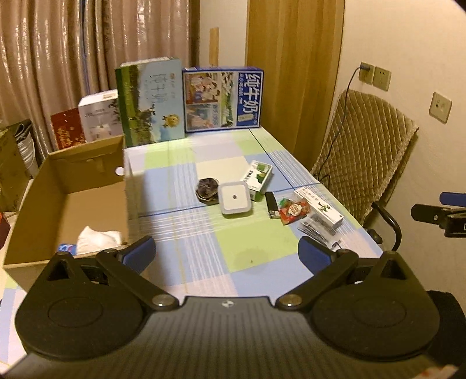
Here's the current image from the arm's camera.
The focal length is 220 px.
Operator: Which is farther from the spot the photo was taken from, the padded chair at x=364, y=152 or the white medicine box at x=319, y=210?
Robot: The padded chair, it's more distant.
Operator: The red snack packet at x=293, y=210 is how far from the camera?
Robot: The camera is 437 mm from the red snack packet at x=293, y=210.
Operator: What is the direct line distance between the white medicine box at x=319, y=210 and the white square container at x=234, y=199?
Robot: About 181 mm.
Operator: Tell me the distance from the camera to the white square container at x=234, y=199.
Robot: I'd say 443 mm.
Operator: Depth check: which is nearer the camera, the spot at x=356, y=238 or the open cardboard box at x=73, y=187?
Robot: The closer one is the spot at x=356, y=238.
